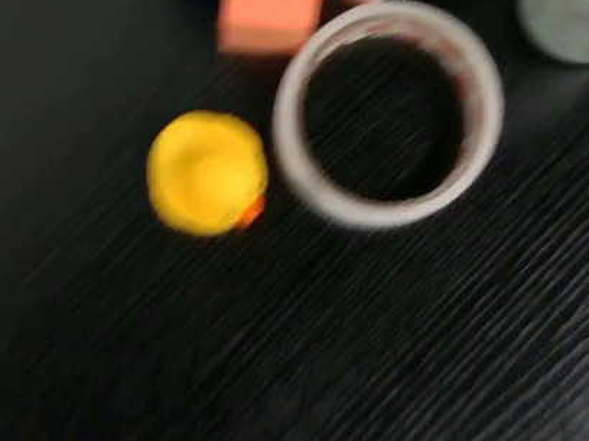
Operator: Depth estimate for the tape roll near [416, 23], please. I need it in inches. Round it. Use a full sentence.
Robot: From the lens, the tape roll near [416, 23] is about 15 in away.
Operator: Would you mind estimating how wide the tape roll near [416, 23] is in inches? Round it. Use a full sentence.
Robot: A gripper closing on the tape roll near [416, 23] needs an opening of about 4 in.
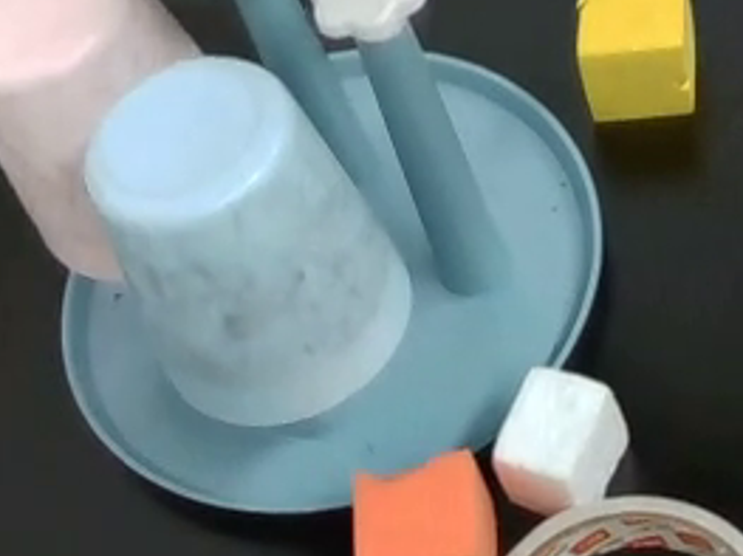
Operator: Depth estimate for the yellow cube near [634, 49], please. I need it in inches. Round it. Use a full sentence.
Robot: From the lens, the yellow cube near [634, 49] is about 23 in away.
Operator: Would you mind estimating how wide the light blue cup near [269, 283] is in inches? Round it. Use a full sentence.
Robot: A gripper closing on the light blue cup near [269, 283] needs an opening of about 3 in.
